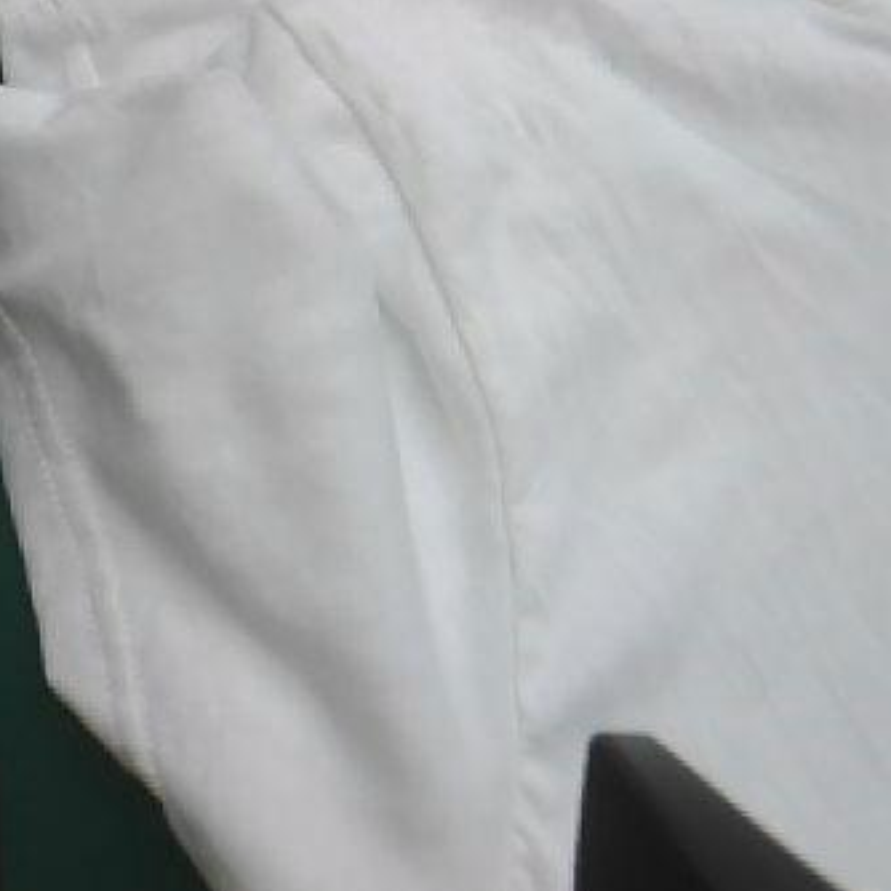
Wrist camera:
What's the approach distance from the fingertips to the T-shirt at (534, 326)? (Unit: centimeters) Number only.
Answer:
15.1
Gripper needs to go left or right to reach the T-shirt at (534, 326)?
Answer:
right
